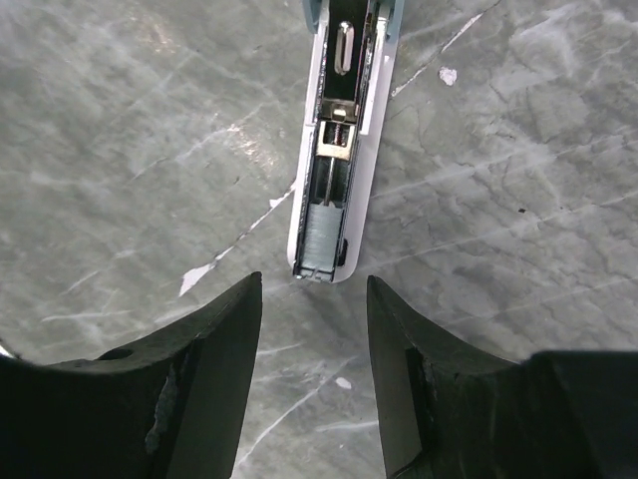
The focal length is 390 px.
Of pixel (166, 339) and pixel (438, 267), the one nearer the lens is pixel (166, 339).
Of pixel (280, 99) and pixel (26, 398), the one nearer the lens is pixel (26, 398).
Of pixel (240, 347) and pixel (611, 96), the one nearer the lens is pixel (240, 347).
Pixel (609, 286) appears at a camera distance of 15.9 centimeters.
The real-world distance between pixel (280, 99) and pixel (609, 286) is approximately 15.4 centimeters.
